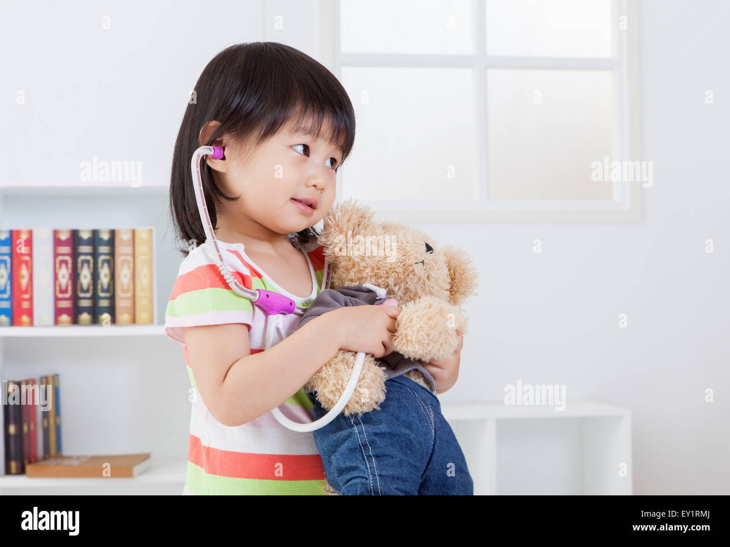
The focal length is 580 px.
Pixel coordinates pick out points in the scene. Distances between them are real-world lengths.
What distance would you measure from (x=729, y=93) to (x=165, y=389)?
200 centimetres

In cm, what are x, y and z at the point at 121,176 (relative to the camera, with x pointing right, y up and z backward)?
(-62, 25, -149)

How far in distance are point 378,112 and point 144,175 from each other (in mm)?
757

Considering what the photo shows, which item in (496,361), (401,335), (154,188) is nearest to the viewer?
(401,335)

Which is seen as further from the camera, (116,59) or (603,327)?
(603,327)

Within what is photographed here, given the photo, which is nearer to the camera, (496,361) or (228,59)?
(228,59)

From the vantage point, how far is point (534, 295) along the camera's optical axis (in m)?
1.81

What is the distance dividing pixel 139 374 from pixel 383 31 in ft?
4.24

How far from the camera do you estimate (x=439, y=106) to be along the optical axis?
188 centimetres

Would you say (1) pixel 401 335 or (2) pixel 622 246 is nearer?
(1) pixel 401 335

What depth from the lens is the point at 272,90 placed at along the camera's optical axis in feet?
2.33

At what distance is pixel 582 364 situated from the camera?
1819 mm

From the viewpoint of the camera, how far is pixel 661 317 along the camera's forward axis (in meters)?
1.85

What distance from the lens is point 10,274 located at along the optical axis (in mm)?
1503

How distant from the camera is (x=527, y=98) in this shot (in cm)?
191

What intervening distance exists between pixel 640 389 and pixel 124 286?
1.57 metres

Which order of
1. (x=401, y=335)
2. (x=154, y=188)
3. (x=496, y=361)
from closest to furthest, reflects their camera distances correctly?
1. (x=401, y=335)
2. (x=154, y=188)
3. (x=496, y=361)

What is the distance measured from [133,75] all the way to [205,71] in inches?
34.6

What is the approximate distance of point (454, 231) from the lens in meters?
1.78

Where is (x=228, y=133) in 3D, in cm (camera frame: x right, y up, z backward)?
(-17, 17, -72)

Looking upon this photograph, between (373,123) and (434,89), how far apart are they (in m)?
0.22

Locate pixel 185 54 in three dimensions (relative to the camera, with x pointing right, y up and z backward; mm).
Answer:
(-471, 574, -1530)

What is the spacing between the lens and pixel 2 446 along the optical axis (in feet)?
4.86
